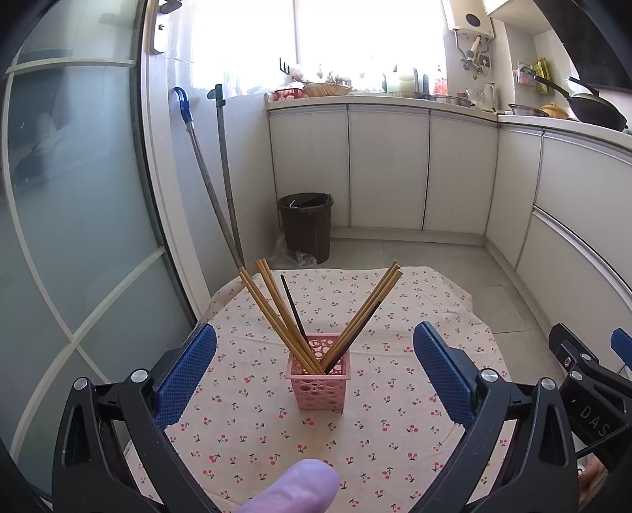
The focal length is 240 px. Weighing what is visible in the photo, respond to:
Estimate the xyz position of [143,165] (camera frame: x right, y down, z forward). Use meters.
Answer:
(-0.301, -0.162, 0.324)

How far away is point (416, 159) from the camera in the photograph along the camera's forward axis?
1056 mm

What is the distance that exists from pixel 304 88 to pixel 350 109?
1.048 ft

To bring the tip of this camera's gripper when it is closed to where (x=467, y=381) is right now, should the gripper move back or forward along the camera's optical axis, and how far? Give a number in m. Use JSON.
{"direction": "back", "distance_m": 0.068}

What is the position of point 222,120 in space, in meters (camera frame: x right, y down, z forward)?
(-0.256, -0.374, 0.555)

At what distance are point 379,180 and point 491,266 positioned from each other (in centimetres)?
75.8

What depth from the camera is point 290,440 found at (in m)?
0.267

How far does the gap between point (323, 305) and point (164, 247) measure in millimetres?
347

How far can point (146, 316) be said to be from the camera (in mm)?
355

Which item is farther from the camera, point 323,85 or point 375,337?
point 323,85

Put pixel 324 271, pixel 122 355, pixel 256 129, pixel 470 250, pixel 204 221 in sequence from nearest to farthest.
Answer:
pixel 122 355, pixel 324 271, pixel 204 221, pixel 256 129, pixel 470 250

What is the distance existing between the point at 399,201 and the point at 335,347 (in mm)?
1049

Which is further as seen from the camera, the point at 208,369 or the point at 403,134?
the point at 403,134

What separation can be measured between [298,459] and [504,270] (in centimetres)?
124.9

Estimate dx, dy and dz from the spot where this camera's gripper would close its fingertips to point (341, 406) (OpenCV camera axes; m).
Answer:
(0.037, 0.181, 0.174)

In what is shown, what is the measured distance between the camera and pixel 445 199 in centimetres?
112.4

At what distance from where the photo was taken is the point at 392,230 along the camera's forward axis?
50.31 inches

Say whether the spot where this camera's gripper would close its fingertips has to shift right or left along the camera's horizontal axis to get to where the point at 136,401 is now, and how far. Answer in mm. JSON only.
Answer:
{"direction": "left", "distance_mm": 55}

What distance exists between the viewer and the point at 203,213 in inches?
26.32

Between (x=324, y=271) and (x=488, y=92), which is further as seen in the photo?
(x=488, y=92)

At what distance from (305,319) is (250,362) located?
14.3cm

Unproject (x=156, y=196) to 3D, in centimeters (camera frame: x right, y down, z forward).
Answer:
(-28.4, -10.9, 35.6)

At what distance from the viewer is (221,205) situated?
772 millimetres

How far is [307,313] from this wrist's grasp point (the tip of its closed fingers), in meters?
0.372

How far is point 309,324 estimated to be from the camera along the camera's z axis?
46.4 centimetres

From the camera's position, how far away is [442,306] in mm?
473

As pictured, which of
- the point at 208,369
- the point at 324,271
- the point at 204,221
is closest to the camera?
the point at 208,369
